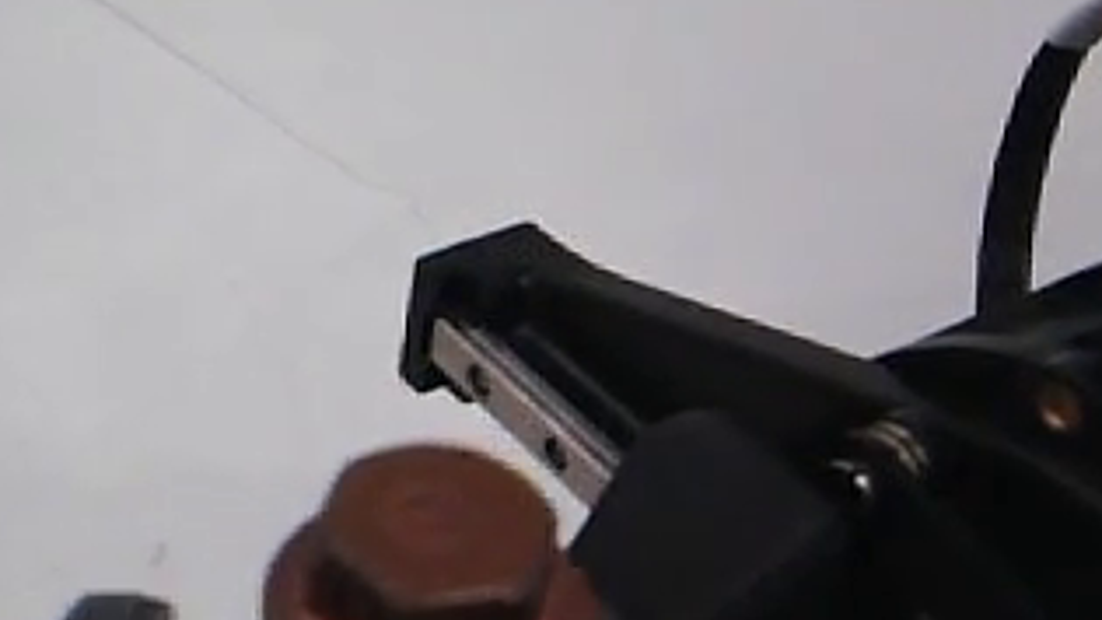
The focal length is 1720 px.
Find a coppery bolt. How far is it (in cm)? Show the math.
Position in the image: (435, 544)
Opposite edges: (313, 565), (554, 565)
Apparent size = 554 − 313 = 241 px
Physical size ≈ 1.3 cm
Depth = focal length × physical size ÷ apparent size = 1720 × 1.3 ÷ 241 = 9.3 cm
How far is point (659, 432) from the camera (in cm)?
16.3
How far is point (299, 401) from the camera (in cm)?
62.9
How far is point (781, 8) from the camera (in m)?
0.680
